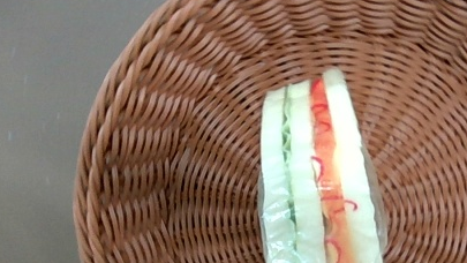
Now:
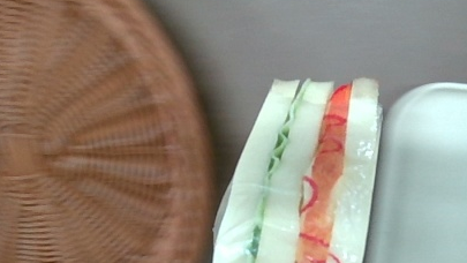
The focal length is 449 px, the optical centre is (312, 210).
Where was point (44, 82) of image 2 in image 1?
[407, 158]
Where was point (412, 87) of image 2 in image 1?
out of view
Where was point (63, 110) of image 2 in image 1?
[410, 192]
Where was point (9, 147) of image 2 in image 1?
hidden
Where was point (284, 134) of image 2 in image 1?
moved
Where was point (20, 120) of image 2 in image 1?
hidden
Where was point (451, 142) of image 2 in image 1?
out of view
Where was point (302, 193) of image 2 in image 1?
moved
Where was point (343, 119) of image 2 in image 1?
moved
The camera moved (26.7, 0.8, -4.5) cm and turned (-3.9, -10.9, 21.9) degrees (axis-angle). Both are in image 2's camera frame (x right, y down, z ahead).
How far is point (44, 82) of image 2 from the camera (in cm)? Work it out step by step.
In image 1: (407, 158)
Lens distortion: small
Corrected for the turn = (407, 158) rotated by (3.9, 10.9, -21.9) degrees = (466, 73)
Disparity in x = 466 - 44 = 422 px
Pixels from centre = 466 - 312 = 154 px
Depth = (focal length * move right - pixels from centre * move ahead) / disparity = (449 * 26.7 - 154 * (-4.5)) / 422 = (11988.3 - (-693)) / 422 = 12681.3 / 422 = 30.1 cm
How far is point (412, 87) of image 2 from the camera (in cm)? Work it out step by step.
In image 1: out of view, so can't triangulate
Estimated depth: about 28.6 cm
